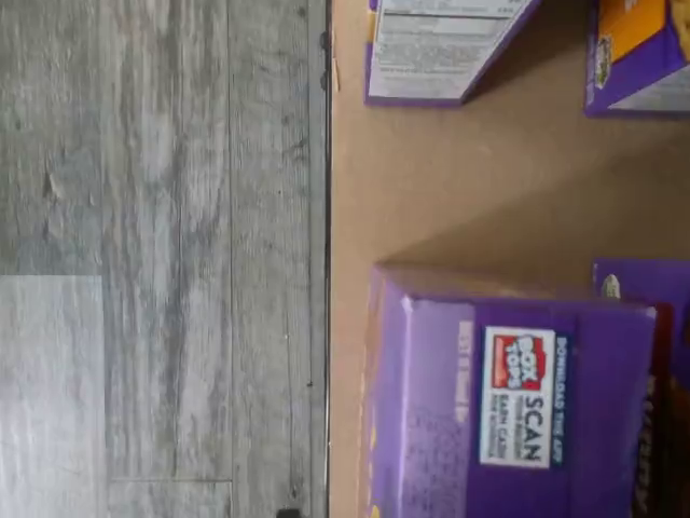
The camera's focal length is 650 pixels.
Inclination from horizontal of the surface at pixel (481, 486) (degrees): 3°
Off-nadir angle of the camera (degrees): 2°
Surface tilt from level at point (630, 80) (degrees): 89°
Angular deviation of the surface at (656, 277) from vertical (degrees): 0°
